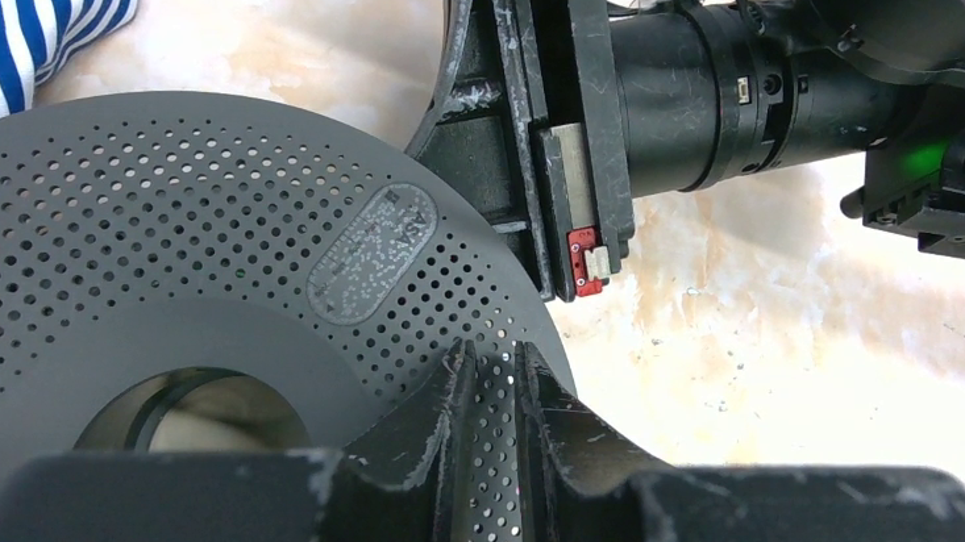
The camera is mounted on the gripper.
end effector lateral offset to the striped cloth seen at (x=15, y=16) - 14.7 centimeters to the left
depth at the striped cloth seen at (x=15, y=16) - 17.2 centimeters
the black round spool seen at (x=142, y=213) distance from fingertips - 9.6 centimeters
